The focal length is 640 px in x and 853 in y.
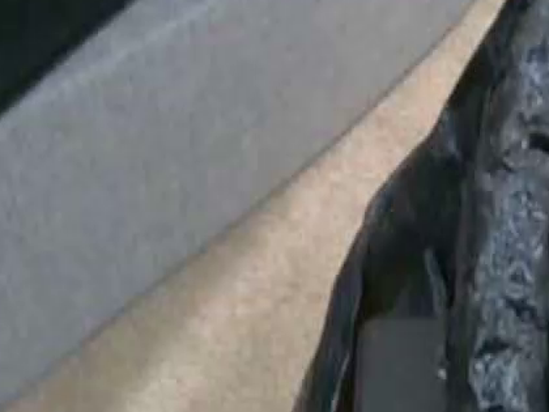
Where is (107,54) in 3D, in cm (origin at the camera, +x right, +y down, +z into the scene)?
(-10.3, -7.1, 44.5)

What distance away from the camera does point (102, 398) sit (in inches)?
20.12

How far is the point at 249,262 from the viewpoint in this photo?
0.574 meters

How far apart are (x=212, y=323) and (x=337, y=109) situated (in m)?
0.203

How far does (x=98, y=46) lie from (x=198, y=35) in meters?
0.070

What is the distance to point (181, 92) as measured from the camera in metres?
0.493

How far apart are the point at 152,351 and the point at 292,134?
0.624 ft

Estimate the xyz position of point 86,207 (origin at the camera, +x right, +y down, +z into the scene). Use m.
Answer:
(-0.127, 0.002, 0.478)

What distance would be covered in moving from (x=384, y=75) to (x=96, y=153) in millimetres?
317

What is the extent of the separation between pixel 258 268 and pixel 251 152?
0.248 feet

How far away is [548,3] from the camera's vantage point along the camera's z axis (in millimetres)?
119

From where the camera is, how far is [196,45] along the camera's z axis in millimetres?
485

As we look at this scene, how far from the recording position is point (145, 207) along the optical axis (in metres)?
0.514

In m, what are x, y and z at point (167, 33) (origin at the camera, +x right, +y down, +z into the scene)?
(-0.069, -0.087, 0.466)

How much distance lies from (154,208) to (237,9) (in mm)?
130

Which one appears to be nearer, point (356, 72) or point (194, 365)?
point (194, 365)

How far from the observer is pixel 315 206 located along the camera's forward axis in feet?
1.992

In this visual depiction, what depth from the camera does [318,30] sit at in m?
0.567

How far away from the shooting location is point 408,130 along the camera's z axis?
2.165 ft
